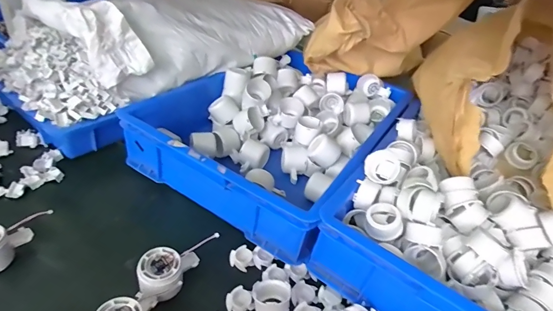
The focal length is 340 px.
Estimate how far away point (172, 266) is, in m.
0.47
